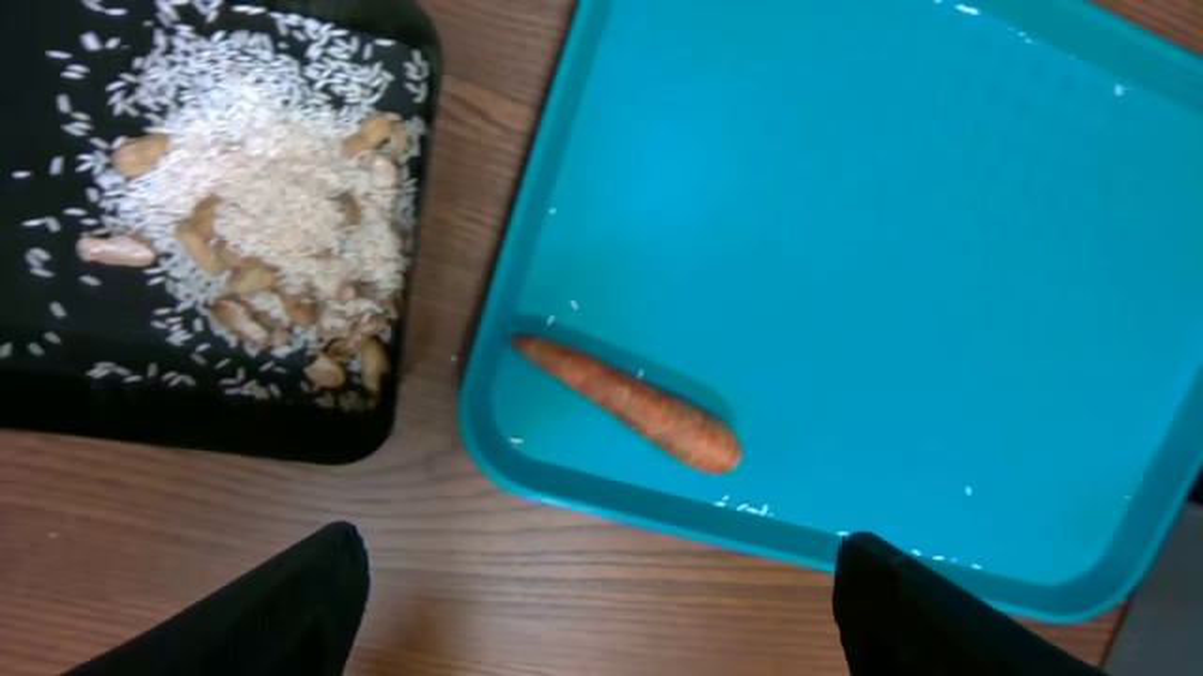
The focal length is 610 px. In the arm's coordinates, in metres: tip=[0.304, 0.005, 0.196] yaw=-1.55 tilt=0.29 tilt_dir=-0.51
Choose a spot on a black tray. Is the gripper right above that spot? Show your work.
Black tray: at (143, 412)
Where the gripper would land: (536, 326)
Error right in the image ≈ -0.174 m
Error up in the image ≈ -0.034 m
Image right, in the arm's axes = (cos(yaw), sin(yaw)) = (cos(-1.55), sin(-1.55)) = (0.021, -1.000)
Image up, in the arm's axes = (-sin(yaw), cos(yaw)) = (1.000, 0.021)
Move = error right · image right + error up · image up = -0.174 · (0.021, -1.000) + (-0.034) · (1.000, 0.021) = (-0.038, 0.173) m
Target = tip + move = (0.304, 0.005) + (-0.038, 0.173) = (0.266, 0.178) m
Length of the move = √((-0.038)² + 0.173²) = 0.177 m
Lined up (within 0.02 m)? 0.177 ≥ 0.02, so no
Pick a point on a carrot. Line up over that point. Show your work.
Carrot: at (670, 421)
Where the gripper would land: (536, 326)
Error right in the image ≈ 0.060 m
Error up in the image ≈ -0.042 m
Image right, in the arm's axes = (cos(yaw), sin(yaw)) = (cos(-1.55), sin(-1.55)) = (0.021, -1.000)
Image up, in the arm's axes = (-sin(yaw), cos(yaw)) = (1.000, 0.021)
Move = error right · image right + error up · image up = 0.060 · (0.021, -1.000) + (-0.042) · (1.000, 0.021) = (-0.041, -0.061) m
Target = tip + move = (0.304, 0.005) + (-0.041, -0.061) = (0.263, -0.056) m
Length of the move = √((-0.041)² + (-0.061)²) = 0.073 m
Already lined up (within 0.02 m)? 0.073 ≥ 0.02, so no
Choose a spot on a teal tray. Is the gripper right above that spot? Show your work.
Teal tray: at (858, 224)
Where the gripper would land: (536, 326)
Error right in the image ≈ 0.157 m
Error up in the image ≈ 0.049 m
Image right, in the arm's axes = (cos(yaw), sin(yaw)) = (cos(-1.55), sin(-1.55)) = (0.021, -1.000)
Image up, in the arm's axes = (-sin(yaw), cos(yaw)) = (1.000, 0.021)
Move = error right · image right + error up · image up = 0.157 · (0.021, -1.000) + 0.049 · (1.000, 0.021) = (0.052, -0.156) m
Target = tip + move = (0.304, 0.005) + (0.052, -0.156) = (0.356, -0.151) m
Length of the move = √(0.052² + (-0.156)²) = 0.164 m
Lined up (within 0.02 m)? 0.164 ≥ 0.02, so no
